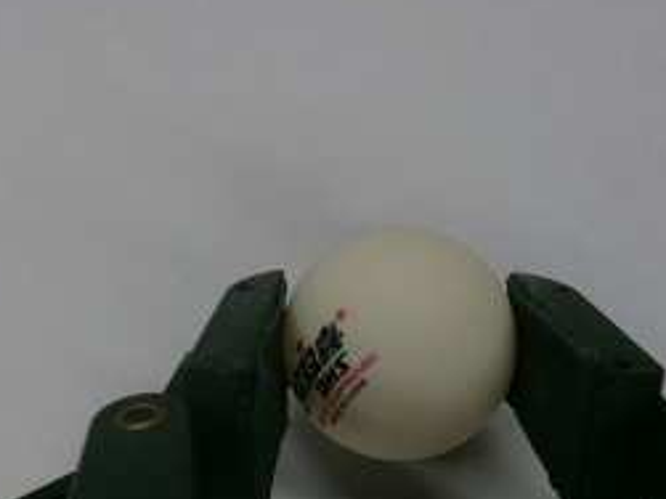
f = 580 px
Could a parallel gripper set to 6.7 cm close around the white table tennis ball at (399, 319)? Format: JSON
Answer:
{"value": true}
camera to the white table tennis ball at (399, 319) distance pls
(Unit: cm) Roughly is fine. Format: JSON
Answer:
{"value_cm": 7}
